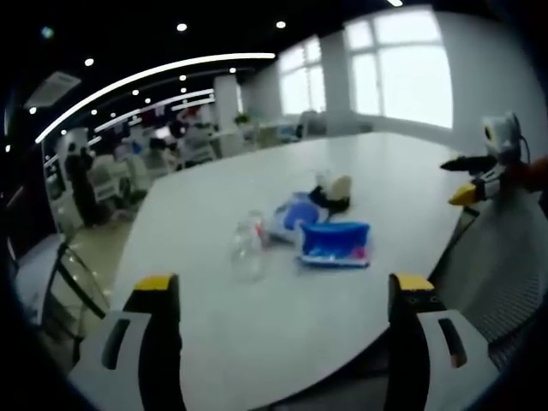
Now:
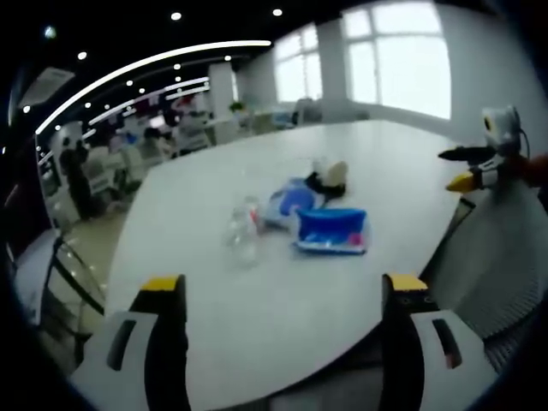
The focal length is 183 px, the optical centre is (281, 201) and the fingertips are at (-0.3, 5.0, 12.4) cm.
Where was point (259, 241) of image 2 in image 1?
[263, 255]
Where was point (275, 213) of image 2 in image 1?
[279, 227]
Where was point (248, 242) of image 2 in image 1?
[253, 256]
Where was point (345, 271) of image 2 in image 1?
[349, 285]
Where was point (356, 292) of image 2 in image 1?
[360, 304]
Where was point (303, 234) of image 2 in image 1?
[307, 248]
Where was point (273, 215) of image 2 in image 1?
[278, 229]
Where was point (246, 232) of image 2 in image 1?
[251, 246]
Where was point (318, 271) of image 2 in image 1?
[322, 284]
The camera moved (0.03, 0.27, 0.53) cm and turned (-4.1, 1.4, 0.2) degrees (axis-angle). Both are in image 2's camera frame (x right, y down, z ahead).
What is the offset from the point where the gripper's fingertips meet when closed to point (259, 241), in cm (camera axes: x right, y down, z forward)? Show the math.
Same point in image 1: (263, 255)
Lens distortion: small
Without the rotation = (263, 255) rotated by (4.1, -1.4, -0.2) degrees = (259, 241)
Shift in x = 259 - 259 = 0 px, too small to triangulate
Depth by eye ~ 33.8 cm
Right of the camera ~ -4.3 cm
Down from the camera ~ 7.5 cm
Offset = (right, down, depth) - fingertips = (-4.3, 7.5, 33.8) - (-0.3, 5.0, 12.4) = (-4.0, 2.5, 21.4) cm
Would closing now pinch that exact spot? no
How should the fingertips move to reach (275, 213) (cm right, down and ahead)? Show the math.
Same point in image 1: (279, 227)
Lens distortion: small
Without the rotation = (279, 227) rotated by (4.1, -1.4, -0.2) degrees = (275, 214)
Shift in y = 214 - 213 = 1 px, too small to triangulate
Depth by eye ~ 39.0 cm
Right of the camera = (x - centre x) * depth / focal length = (275 - 281) * 39.0 / 183 = -1.3 cm
Down from the camera = (y - centre y) * depth / focal length = (213 - 201) * 39.0 / 183 = 2.6 cm
Offset = (right, down, depth) - fingertips = (-1.3, 2.6, 39.0) - (-0.3, 5.0, 12.4) = (-1.0, -2.4, 26.6) cm
Would closing now pinch that exact spot? no
